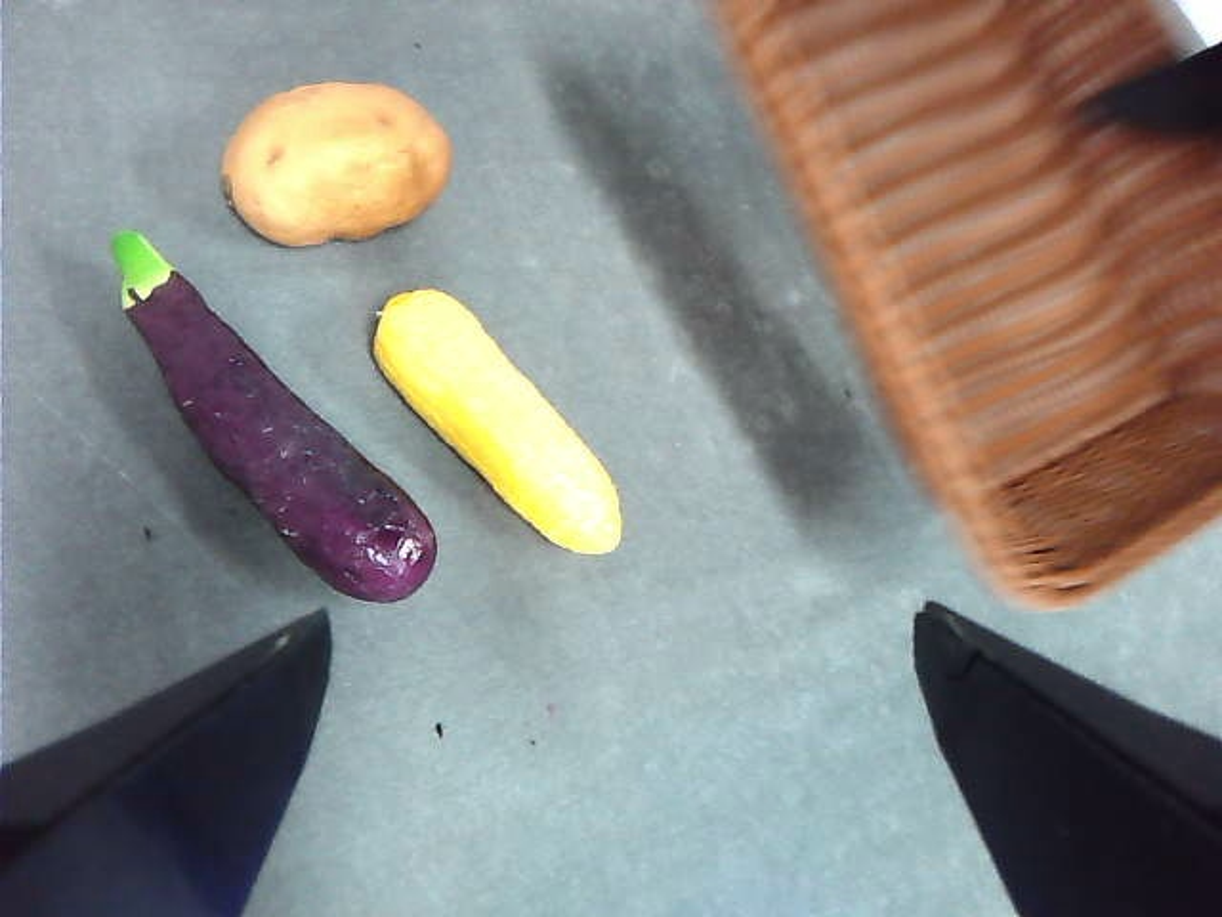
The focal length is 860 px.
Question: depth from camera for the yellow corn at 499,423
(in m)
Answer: 0.339 m

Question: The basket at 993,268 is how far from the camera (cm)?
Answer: 38.5 cm

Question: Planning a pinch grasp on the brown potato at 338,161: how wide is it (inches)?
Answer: 2.5 in

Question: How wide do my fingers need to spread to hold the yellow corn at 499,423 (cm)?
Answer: 4.1 cm

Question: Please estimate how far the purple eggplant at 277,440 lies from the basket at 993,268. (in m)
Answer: 0.306 m

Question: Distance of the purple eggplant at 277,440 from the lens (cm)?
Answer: 30.6 cm

